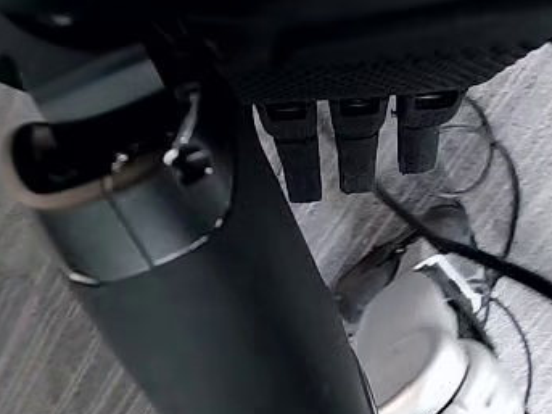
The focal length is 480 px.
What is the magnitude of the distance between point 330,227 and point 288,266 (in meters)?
0.525

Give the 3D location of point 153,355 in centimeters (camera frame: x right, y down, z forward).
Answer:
(-1.8, 2.2, 7.0)

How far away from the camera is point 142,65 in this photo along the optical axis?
0.194ft

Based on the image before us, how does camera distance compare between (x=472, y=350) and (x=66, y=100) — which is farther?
(x=472, y=350)

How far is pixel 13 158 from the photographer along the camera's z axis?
0.207ft

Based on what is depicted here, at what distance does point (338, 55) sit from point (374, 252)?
1.774 feet

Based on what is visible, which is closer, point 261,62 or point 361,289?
point 261,62

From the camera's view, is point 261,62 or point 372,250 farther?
point 372,250

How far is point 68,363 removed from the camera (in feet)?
2.382

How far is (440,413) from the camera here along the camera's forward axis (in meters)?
0.241

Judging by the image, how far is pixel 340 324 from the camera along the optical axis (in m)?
0.084

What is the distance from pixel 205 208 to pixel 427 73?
0.127 ft

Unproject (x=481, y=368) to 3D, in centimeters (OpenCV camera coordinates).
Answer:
(11.5, 8.9, 25.7)

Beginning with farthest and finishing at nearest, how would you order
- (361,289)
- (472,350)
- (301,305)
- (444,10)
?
(361,289) > (472,350) > (301,305) > (444,10)

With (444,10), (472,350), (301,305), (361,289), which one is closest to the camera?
(444,10)

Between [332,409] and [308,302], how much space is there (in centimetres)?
1.9

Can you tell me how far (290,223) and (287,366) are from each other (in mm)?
23

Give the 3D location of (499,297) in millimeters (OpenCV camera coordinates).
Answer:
(276, 111, 575)

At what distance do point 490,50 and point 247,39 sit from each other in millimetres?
32

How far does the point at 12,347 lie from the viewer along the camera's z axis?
0.750 m

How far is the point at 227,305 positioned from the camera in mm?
69

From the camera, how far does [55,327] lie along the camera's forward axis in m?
0.723

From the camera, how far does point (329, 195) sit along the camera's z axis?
595 mm
